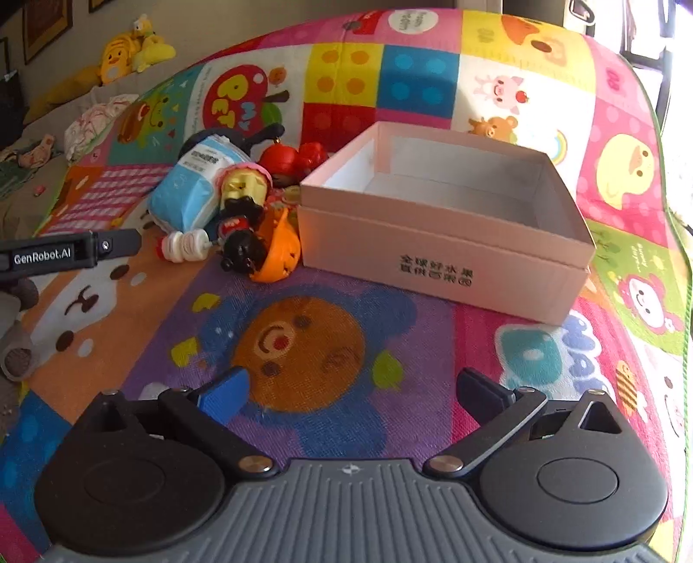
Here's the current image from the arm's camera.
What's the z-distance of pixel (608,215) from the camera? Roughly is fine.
approx. 35 centimeters
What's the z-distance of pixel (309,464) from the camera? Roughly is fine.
approx. 6 centimeters
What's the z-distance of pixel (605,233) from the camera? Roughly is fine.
approx. 34 centimeters
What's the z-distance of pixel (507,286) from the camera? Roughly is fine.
approx. 19 centimeters
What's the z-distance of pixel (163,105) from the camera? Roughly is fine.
approx. 42 centimeters
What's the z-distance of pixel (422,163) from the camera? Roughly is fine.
approx. 35 centimeters
